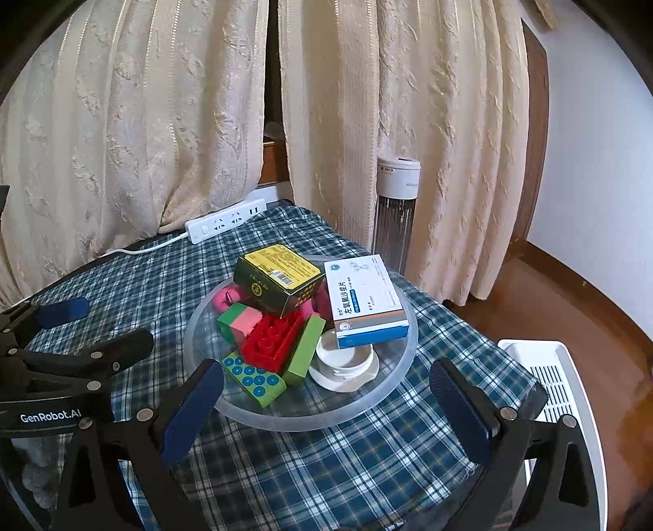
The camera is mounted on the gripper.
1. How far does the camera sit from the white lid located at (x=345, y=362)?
~20.6 centimetres
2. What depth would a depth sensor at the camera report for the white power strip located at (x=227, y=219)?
~47.8 centimetres
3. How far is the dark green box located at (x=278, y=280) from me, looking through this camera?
~21.5 centimetres
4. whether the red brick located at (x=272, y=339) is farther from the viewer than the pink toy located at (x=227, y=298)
No
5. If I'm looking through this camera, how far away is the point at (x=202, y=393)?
~7.9 centimetres
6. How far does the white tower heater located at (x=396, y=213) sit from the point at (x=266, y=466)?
~62.9 centimetres
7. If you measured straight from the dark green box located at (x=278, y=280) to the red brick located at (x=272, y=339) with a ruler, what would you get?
~5.2 centimetres
